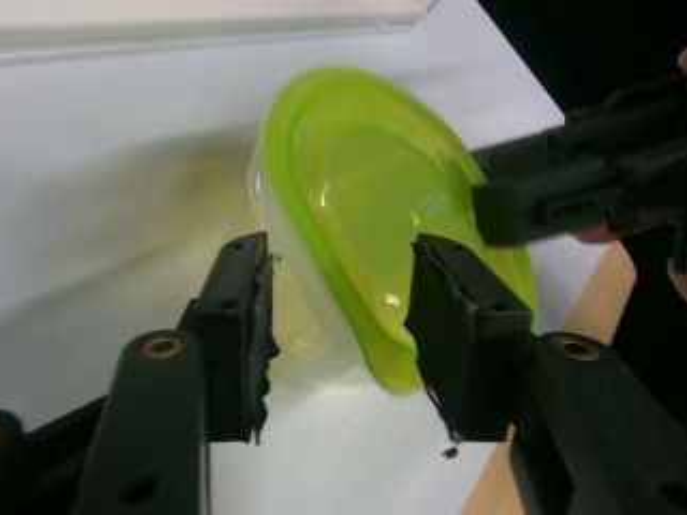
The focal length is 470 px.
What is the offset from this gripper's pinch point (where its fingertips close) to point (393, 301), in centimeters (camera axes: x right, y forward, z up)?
(1.5, 1.2, -0.4)

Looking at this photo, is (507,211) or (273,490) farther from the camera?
(507,211)

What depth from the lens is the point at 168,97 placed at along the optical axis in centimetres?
18.0

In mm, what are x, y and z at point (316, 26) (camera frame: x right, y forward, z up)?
(-15, 261, 130)

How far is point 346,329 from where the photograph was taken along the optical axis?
108 mm

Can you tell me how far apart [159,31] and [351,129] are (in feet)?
0.313

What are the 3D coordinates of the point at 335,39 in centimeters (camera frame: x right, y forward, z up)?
(-0.5, 27.8, 13.0)

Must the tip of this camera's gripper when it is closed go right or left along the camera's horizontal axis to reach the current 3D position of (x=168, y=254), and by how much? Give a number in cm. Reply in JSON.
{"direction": "left", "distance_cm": 5.7}

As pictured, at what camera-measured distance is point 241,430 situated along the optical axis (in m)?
0.079

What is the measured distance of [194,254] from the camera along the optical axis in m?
0.157

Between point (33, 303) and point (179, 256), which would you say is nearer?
point (33, 303)

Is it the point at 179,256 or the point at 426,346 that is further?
the point at 179,256

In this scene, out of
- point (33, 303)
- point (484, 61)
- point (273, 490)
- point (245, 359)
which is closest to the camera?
point (245, 359)

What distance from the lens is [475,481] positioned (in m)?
0.195

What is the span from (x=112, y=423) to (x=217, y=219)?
0.403ft

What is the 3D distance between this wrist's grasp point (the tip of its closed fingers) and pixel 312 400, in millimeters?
65

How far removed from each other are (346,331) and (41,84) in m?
0.132

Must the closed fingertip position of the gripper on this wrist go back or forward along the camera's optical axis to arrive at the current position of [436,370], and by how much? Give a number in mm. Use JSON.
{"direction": "back", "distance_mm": 21}

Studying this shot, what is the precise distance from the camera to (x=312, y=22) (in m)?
0.255

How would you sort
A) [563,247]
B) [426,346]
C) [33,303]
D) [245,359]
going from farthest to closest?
[563,247] → [33,303] → [426,346] → [245,359]

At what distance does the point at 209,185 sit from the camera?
0.174 meters

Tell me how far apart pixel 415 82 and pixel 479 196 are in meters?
0.179

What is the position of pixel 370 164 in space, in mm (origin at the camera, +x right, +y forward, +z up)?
(8, 154, 31)

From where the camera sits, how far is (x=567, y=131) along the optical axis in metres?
0.199

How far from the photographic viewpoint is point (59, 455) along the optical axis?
0.196 ft

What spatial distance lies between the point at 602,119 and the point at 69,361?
210 mm
